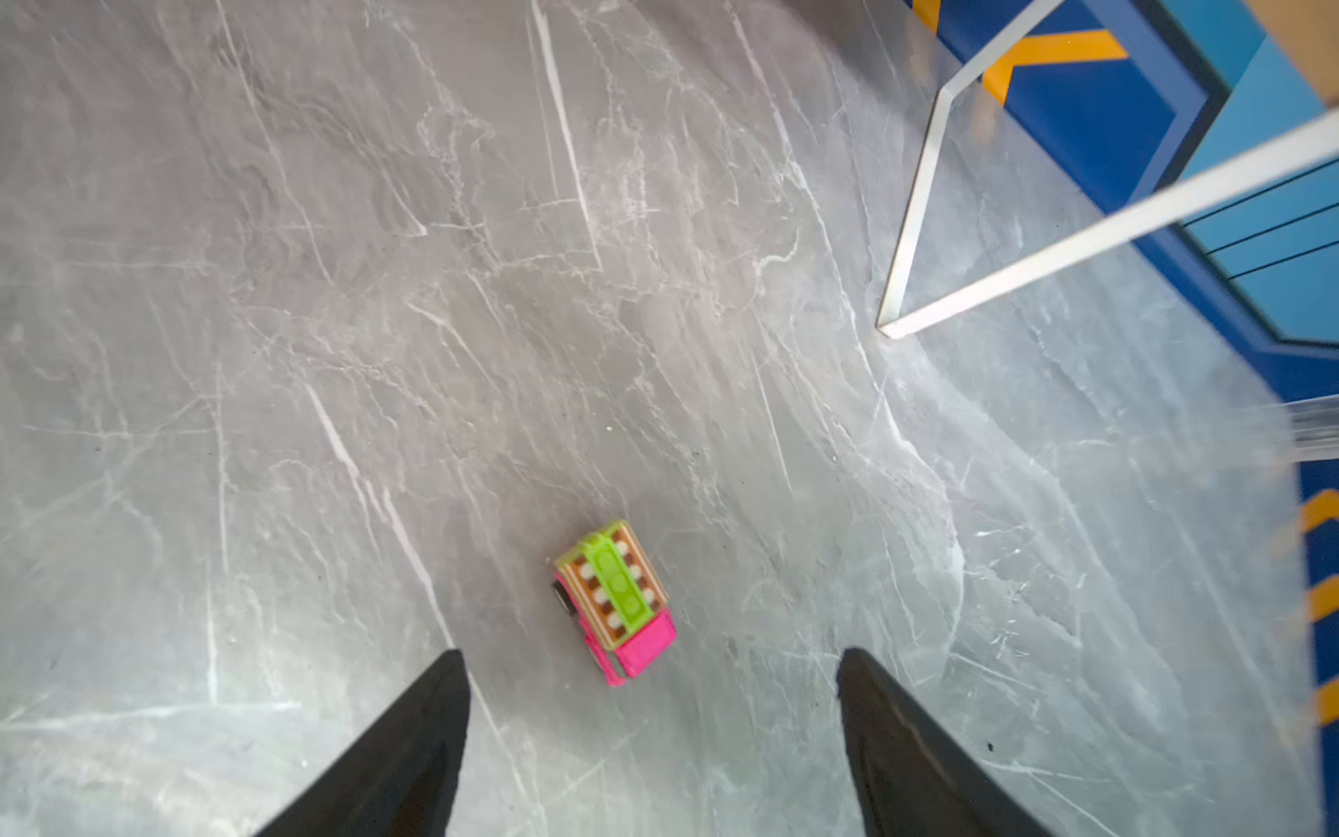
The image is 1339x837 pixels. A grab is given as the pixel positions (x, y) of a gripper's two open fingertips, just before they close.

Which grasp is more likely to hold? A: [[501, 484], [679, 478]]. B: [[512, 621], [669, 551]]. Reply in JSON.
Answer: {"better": "B", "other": "slips"}

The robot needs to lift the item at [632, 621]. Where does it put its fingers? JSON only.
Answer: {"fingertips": [[548, 644], [658, 557]]}

